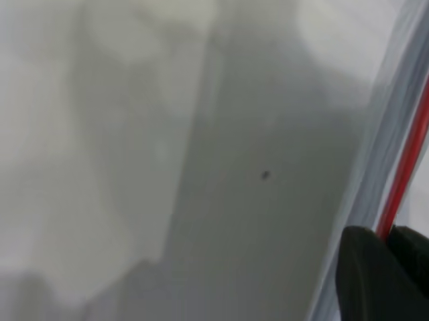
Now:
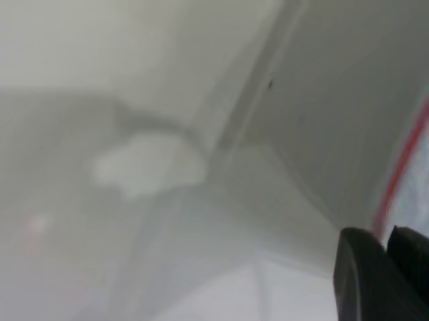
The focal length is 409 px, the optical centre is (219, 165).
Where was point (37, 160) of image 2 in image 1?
out of view
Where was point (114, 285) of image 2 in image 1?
out of view
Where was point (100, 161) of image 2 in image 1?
out of view
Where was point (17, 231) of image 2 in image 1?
out of view
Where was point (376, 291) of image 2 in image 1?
on the gripper
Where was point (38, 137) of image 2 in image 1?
out of view
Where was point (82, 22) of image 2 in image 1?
out of view
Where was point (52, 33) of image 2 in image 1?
out of view
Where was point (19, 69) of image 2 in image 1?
out of view
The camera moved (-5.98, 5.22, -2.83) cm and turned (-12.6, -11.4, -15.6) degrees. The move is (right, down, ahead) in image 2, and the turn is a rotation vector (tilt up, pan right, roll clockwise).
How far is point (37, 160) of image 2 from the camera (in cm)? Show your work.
Same point in image 1: out of view, so can't triangulate
Depth by eye ≈ 19.4 cm
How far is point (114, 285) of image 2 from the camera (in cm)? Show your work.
Same point in image 1: out of view, so can't triangulate
Depth by eye ≈ 21.3 cm
